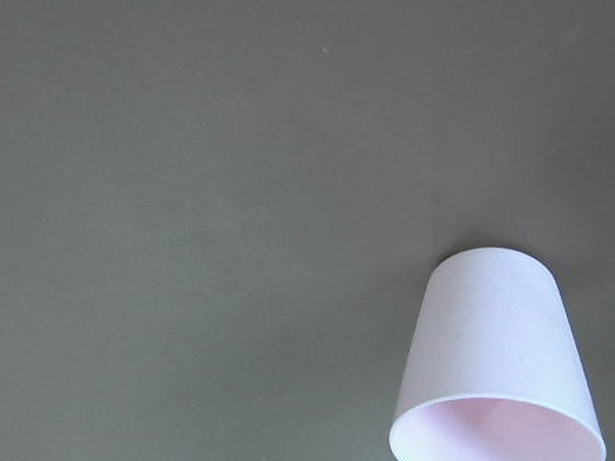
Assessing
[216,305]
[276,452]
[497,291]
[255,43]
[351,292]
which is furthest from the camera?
[276,452]

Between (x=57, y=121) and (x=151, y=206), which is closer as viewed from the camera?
(x=57, y=121)

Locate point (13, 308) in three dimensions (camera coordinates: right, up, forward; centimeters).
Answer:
(-17.1, -4.5, 38.3)

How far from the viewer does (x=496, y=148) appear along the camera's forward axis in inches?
9.59

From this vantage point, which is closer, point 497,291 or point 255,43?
point 255,43

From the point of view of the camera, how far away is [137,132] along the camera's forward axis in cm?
27.0

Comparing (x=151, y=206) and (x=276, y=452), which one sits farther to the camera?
(x=276, y=452)

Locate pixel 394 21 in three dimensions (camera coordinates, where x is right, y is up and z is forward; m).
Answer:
(0.029, 0.071, 0.215)

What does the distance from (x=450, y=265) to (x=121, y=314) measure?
192mm

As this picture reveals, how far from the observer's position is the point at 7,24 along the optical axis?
0.799 ft

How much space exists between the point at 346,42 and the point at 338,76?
14 millimetres

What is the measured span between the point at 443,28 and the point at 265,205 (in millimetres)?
113

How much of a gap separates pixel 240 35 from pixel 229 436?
12.28 inches

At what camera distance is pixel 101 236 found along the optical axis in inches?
12.66

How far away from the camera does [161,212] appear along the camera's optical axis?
30.2 cm

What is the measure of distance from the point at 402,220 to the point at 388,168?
0.098 ft

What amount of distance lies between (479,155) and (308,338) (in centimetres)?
15.3

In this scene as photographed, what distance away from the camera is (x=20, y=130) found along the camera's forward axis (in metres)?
0.28

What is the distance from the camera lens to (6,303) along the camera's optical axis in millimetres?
381

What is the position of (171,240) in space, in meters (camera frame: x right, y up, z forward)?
(-0.066, -0.005, 0.315)

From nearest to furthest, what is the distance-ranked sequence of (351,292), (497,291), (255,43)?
(255,43)
(497,291)
(351,292)

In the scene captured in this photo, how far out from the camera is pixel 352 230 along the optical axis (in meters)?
0.29

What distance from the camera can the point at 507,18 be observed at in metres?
0.21
